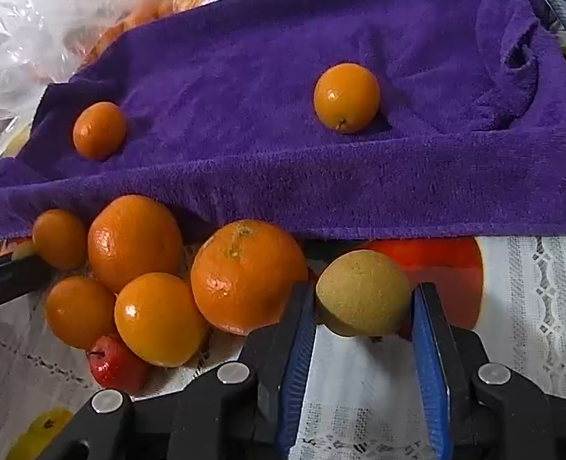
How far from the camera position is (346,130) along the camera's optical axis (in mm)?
187

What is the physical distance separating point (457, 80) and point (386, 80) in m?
0.04

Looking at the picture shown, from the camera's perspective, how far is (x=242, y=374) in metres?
0.08

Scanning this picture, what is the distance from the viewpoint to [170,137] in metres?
0.25

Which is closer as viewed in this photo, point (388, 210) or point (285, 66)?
point (388, 210)

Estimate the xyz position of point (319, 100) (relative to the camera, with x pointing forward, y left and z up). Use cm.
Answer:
(18.7, -1.6, 6.0)

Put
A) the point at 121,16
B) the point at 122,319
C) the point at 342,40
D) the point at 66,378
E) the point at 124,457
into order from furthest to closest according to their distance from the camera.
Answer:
the point at 121,16, the point at 342,40, the point at 66,378, the point at 122,319, the point at 124,457

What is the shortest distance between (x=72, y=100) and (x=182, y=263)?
206 millimetres

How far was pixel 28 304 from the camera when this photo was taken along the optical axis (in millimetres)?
213

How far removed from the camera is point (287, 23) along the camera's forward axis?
11.78 inches

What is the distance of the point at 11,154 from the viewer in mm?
363

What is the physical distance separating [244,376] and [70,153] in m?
0.27

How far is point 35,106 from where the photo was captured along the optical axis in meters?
0.44

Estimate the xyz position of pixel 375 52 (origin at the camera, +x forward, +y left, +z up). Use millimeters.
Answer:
(232, -53, 107)

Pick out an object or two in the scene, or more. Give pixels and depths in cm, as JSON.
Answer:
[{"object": "brownish-green fruit", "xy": [364, 294], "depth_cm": 11.2}, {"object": "small red fruit", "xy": [115, 362], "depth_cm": 14.4}]

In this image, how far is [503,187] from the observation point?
0.12 m

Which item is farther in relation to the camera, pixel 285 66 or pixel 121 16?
pixel 121 16
